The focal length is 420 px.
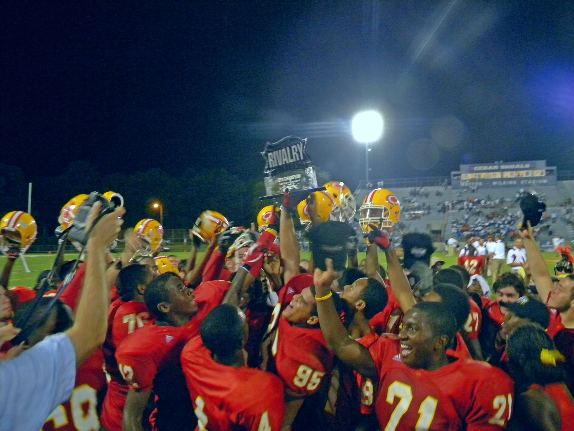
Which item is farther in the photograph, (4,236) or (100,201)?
(4,236)

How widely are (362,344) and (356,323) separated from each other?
31 cm

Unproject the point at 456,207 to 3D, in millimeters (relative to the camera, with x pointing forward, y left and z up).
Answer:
(46219, -18430, 831)

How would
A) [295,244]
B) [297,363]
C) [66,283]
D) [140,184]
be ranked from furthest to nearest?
[140,184] > [295,244] > [297,363] > [66,283]

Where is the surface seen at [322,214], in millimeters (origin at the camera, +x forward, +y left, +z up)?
(4387, -362, 15)

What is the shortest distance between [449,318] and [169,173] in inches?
2684

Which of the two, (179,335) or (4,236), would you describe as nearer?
(179,335)

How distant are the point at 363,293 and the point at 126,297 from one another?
223 centimetres

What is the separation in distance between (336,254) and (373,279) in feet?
2.19

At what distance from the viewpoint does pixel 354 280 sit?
13.2ft

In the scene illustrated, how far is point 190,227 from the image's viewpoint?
56531mm

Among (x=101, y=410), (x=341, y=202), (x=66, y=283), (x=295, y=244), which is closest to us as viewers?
(x=66, y=283)

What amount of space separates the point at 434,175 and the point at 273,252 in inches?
3055

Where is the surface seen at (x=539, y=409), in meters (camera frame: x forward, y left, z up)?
(2.24, -1.33, -1.02)

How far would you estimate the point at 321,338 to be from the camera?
2.83 metres

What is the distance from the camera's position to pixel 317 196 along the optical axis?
14.5 feet

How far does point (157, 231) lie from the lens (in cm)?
703

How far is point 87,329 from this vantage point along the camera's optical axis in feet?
5.87

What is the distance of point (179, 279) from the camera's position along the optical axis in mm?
3348

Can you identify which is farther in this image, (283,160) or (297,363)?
(283,160)

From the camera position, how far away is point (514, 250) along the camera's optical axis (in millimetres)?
12367

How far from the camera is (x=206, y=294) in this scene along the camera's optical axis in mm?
3613

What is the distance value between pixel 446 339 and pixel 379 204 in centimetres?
256
